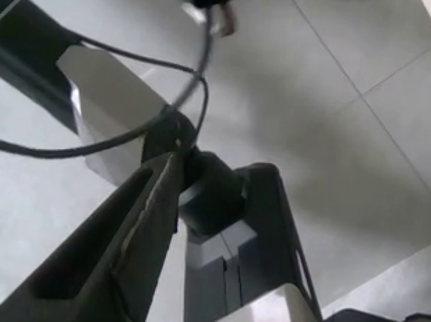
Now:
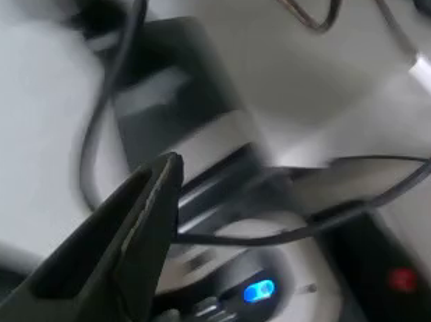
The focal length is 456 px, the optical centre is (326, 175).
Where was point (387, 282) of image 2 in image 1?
out of view
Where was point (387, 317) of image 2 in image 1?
out of view
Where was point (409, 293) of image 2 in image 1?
out of view
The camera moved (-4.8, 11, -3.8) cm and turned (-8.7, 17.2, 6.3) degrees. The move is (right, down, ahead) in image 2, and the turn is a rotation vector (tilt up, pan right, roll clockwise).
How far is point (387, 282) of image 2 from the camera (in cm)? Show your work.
In image 1: out of view, so can't triangulate
Estimated depth ~ 57.9 cm
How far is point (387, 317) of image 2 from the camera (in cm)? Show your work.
In image 1: out of view, so can't triangulate
Estimated depth ~ 56.2 cm
